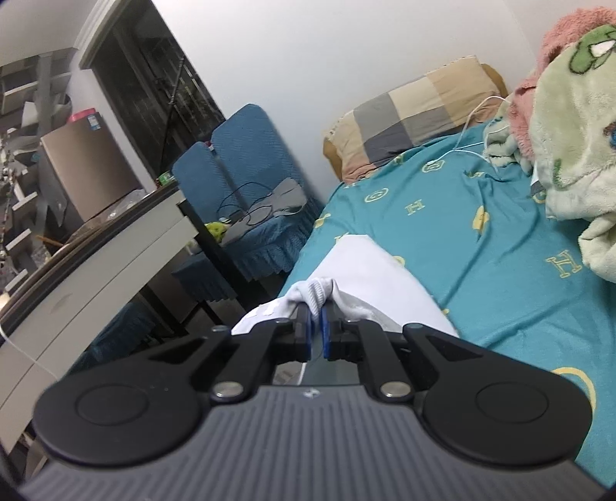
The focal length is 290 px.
Input: Which of the two, pixel (291,34) or pixel (133,289), is further from the camera? Answer in JSON.
Output: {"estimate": "pixel (291,34)"}
Input: How far away does pixel (134,95) sit from the point where this was shot (cm)? Answer in JSON.
Output: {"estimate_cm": 159.8}
Input: depth of pixel (379,54)
Measure in cm. Answer in JSON.
Output: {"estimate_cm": 103.6}
